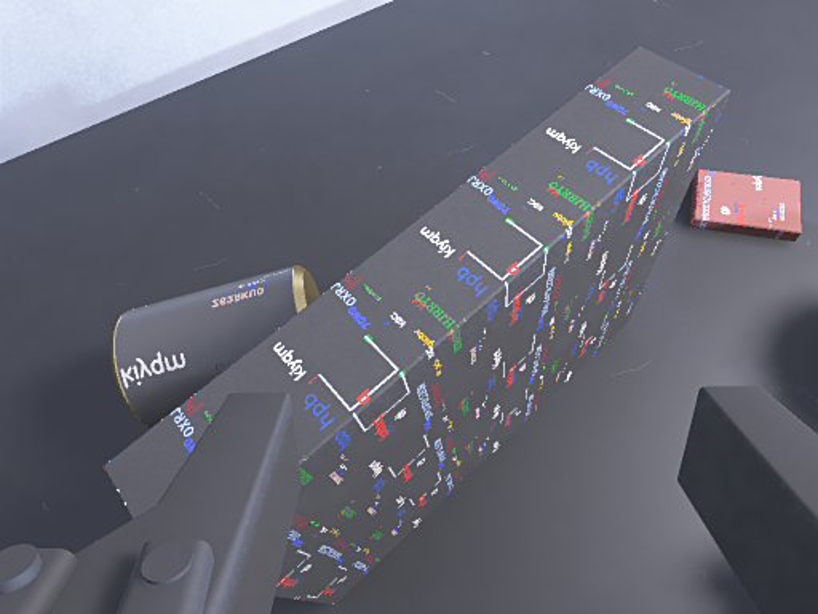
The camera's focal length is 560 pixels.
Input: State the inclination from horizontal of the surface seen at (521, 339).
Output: 90°
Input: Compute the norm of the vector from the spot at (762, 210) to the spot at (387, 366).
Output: 32.2 centimeters
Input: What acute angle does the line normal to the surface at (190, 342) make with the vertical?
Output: 19°
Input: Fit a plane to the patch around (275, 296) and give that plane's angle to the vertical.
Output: 87°
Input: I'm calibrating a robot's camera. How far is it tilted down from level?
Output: 60°
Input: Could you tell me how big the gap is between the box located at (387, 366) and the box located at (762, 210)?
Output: 8.5 centimeters
